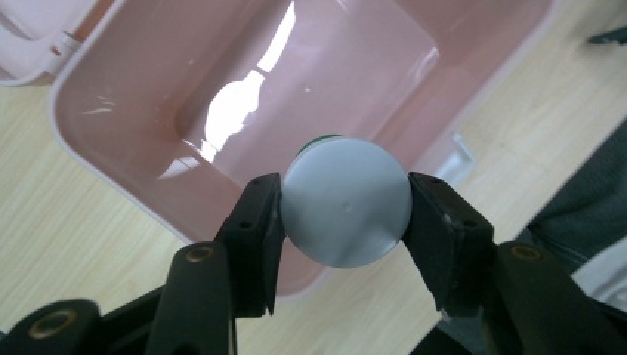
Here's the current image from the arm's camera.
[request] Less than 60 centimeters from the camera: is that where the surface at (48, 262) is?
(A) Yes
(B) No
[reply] (A)
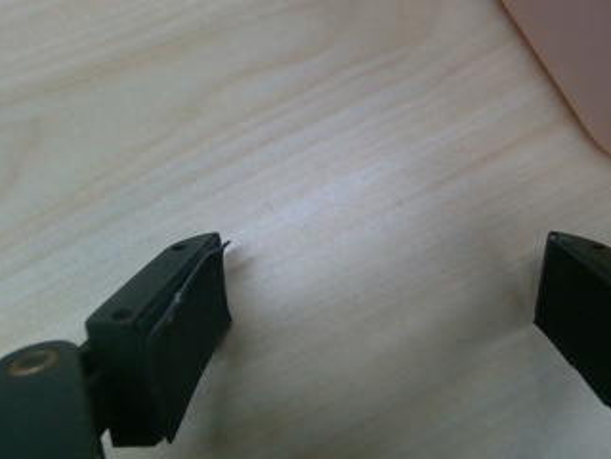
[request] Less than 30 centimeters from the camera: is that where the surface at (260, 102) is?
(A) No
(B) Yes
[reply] (B)
